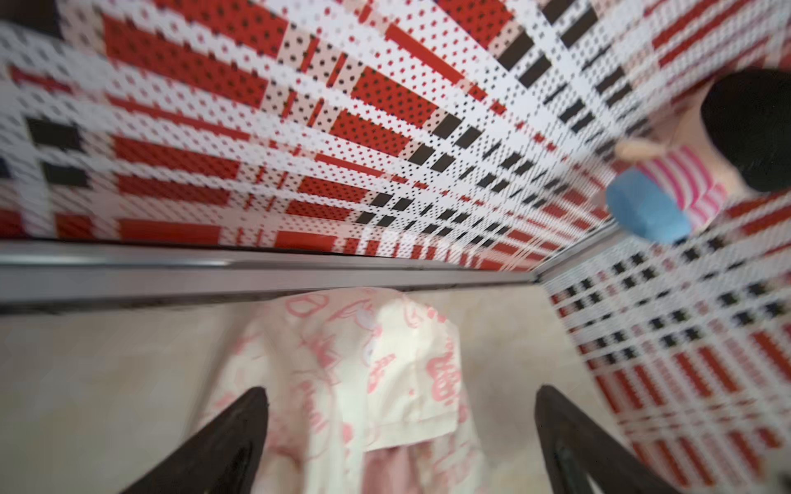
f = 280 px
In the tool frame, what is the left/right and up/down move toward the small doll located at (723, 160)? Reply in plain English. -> Jog 12.0 inches to the right and 1.4 inches up.
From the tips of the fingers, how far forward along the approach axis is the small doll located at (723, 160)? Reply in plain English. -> Roughly 8.0 inches ahead of the tips.
